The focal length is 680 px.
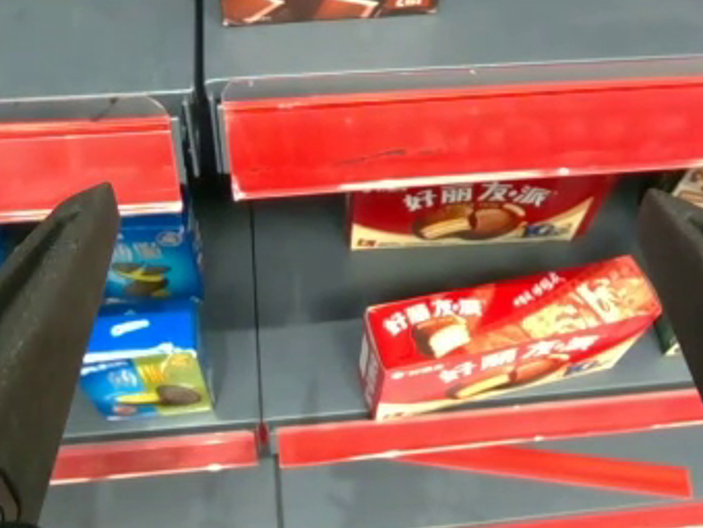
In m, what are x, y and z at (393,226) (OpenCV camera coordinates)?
(0.043, -0.039, 0.702)

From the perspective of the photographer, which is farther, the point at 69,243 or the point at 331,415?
the point at 331,415

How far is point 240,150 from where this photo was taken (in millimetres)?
299

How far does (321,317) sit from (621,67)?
0.442m

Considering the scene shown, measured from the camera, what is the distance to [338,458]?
65.5 centimetres

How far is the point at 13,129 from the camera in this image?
0.899 ft

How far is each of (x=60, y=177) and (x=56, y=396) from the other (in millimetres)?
217

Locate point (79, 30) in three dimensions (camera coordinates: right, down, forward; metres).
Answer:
(-0.123, -0.105, 0.294)

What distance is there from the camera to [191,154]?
30.3 cm

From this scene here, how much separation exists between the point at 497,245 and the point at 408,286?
0.370ft

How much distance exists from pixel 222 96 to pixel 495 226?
1.571 feet

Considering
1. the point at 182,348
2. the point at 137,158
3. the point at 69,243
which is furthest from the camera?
the point at 182,348

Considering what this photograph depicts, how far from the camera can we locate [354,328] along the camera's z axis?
2.248ft

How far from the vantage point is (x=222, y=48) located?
0.300 meters

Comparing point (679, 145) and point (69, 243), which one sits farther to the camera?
point (679, 145)

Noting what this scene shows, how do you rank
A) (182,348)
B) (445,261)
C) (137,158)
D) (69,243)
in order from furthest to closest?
(445,261) > (182,348) > (137,158) > (69,243)

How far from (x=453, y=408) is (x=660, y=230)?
1.795 ft

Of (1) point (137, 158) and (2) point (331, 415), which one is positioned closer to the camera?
(1) point (137, 158)

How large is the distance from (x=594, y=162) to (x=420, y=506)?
1.943ft

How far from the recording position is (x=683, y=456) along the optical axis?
0.850m

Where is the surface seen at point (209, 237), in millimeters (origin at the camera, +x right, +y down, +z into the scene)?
(-155, -29, 727)

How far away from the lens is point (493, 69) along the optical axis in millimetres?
299

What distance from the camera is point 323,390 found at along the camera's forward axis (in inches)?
25.65
